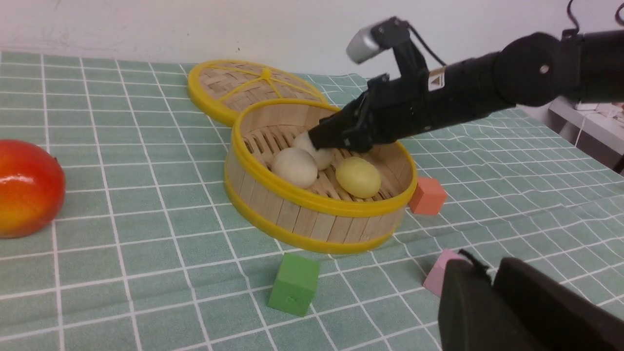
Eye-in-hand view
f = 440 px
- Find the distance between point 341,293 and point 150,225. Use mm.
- 190 mm.
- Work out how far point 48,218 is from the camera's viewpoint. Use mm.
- 356 mm.
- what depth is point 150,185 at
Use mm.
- 458 mm.
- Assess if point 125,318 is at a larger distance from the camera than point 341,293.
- No.
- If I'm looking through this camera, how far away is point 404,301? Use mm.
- 426 mm.
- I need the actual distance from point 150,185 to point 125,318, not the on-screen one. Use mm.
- 163 mm.
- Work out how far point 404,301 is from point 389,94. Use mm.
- 200 mm.
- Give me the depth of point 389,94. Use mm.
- 420 mm.
